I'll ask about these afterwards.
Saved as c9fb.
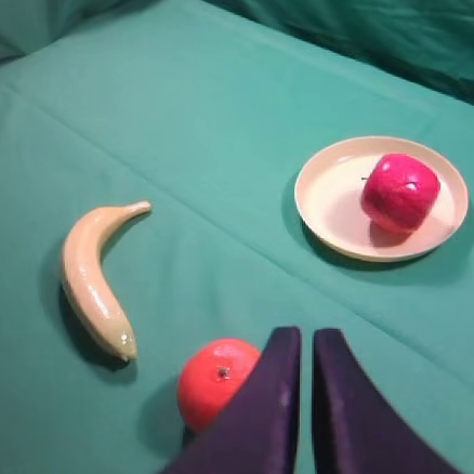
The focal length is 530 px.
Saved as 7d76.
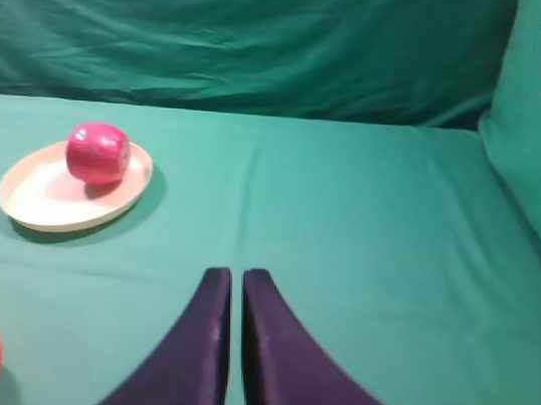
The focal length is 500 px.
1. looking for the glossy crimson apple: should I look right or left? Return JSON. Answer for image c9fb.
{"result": "right"}
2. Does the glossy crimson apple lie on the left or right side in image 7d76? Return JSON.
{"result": "left"}
